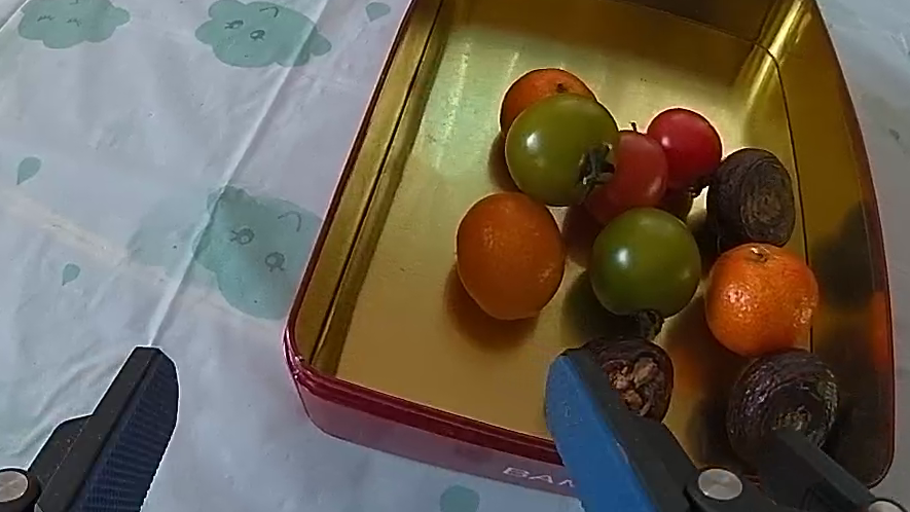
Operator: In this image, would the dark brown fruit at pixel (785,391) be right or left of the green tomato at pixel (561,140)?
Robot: right
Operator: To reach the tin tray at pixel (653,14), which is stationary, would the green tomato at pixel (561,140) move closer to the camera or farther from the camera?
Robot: farther
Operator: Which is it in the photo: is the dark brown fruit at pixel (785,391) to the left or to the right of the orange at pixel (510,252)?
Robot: right
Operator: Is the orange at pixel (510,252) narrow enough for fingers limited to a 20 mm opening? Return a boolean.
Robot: false
